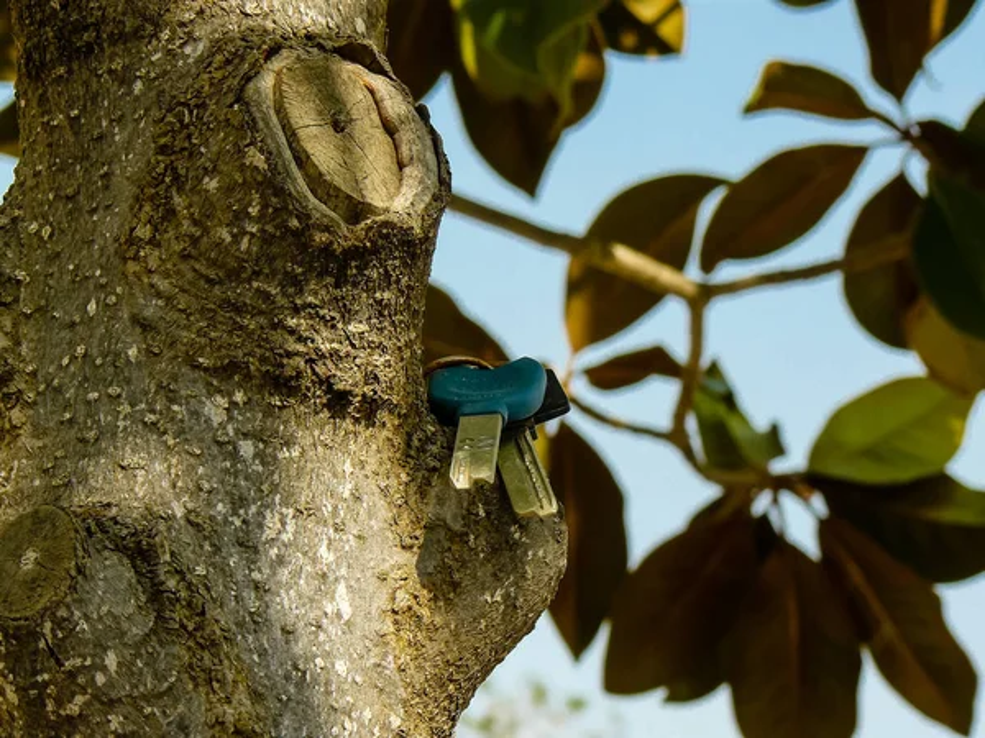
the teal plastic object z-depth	29.0 inches
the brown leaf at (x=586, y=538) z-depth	47.1 inches
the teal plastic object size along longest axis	1.7 inches
